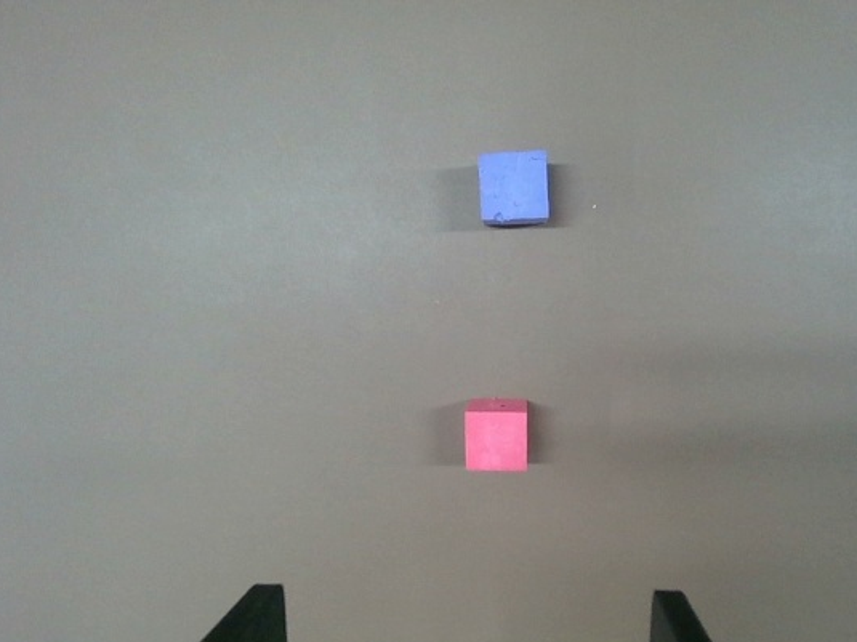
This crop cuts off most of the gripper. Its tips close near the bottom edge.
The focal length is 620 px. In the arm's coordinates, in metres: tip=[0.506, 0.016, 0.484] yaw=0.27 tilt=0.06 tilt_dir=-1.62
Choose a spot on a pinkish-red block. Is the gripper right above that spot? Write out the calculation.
Pinkish-red block: at (494, 420)
Going straight down, the gripper lands at: (506, 383)
Error right in the picture ≈ -0.012 m
Error up in the picture ≈ -0.029 m
Picture right, in the arm's axes = (cos(yaw), sin(yaw)) = (cos(0.27), sin(0.27)) = (0.964, 0.267)
Picture up, in the arm's axes = (-sin(yaw), cos(yaw)) = (-0.267, 0.964)
Move = error right · picture right + error up · picture up = -0.012 · (0.964, 0.267) + (-0.029) · (-0.267, 0.964) = (-0.004, -0.031) m
Target = tip + move = (0.506, 0.016) + (-0.004, -0.031) = (0.502, -0.015) m
Distance to move = √((-0.004)² + (-0.031)²) = 0.031 m
Lined up (within 0.02 m)? 0.031 ≥ 0.02, so no
